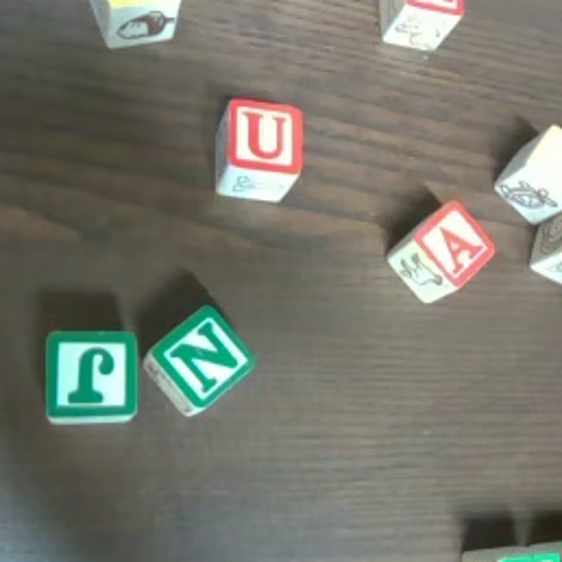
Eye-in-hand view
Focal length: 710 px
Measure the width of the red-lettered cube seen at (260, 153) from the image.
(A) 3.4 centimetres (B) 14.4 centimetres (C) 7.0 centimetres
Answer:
A
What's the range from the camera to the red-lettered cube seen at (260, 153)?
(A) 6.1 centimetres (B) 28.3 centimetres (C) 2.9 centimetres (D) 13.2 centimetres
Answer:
B
